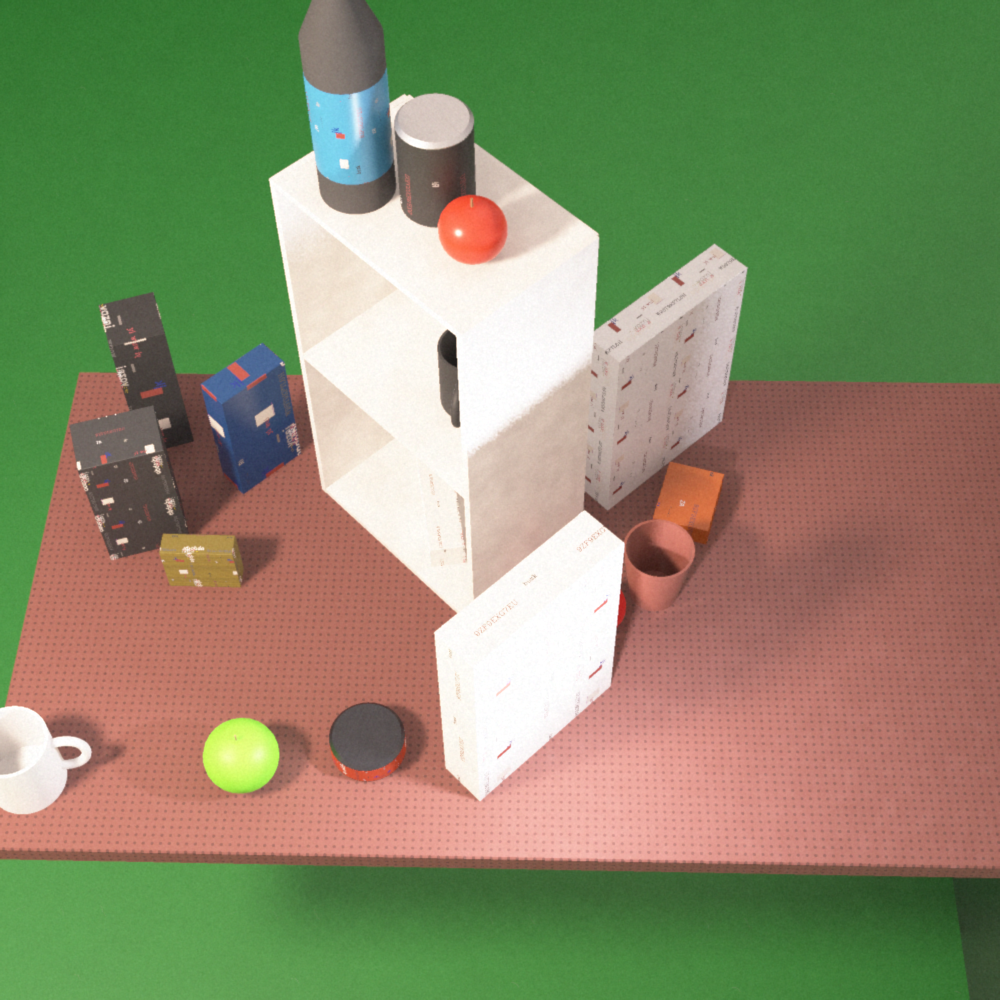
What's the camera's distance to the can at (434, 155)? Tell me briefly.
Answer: About 1.49 m.
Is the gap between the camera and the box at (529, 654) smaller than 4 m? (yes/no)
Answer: yes
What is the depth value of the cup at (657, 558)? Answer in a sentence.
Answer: I'd say 1.95 m.
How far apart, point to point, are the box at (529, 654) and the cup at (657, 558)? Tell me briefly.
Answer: 0.36 m
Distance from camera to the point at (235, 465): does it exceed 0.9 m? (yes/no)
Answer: yes
